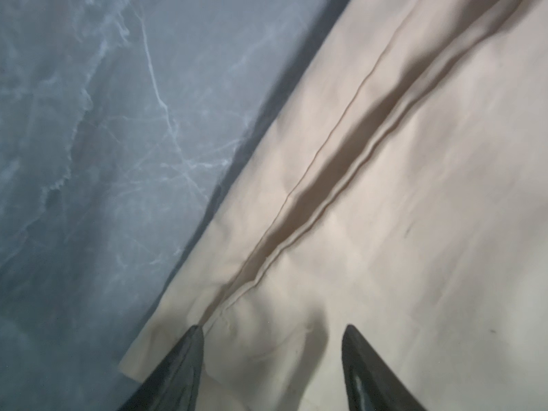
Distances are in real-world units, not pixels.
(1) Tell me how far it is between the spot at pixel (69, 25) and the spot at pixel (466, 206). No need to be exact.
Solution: Roughly 206 millimeters in a straight line.
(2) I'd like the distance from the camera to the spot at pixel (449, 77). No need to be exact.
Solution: Approximately 98 millimeters.
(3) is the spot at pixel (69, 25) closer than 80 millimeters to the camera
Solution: No
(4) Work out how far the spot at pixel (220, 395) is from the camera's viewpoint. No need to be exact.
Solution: About 115 millimeters.
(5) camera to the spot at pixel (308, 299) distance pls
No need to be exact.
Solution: I'd say 111 millimeters.
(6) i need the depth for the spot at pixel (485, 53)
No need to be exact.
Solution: The depth is 97 millimeters.
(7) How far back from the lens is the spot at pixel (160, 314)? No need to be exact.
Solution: Roughly 117 millimeters.
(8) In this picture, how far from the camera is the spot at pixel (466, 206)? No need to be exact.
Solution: 101 millimeters.
